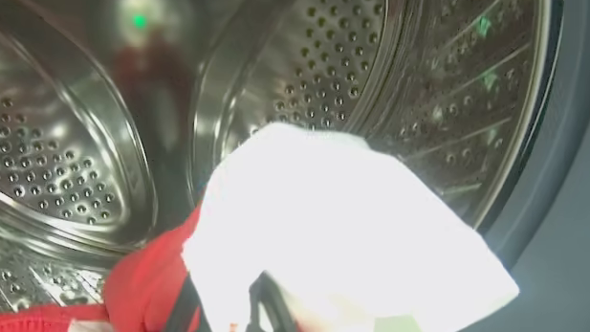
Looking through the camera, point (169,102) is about 0.441 m away.
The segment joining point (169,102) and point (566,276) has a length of 0.357 m.
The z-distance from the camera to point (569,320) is 0.169 m.
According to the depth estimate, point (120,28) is 0.408 m from the camera.
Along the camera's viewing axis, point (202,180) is 0.463 m out.
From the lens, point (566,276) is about 0.172 m away.
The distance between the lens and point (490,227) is 0.212 m.
